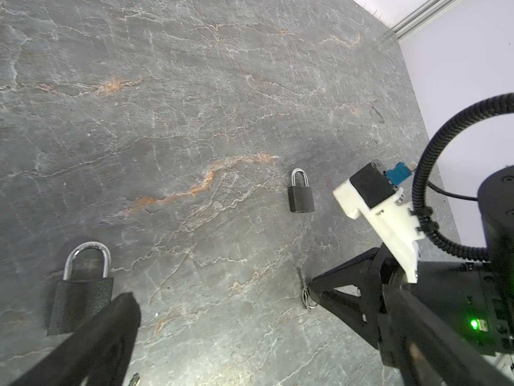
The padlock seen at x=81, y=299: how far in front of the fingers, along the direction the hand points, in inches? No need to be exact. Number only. 2
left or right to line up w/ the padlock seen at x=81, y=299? left
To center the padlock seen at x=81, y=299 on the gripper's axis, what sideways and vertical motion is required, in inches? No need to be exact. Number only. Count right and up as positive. -4, -2
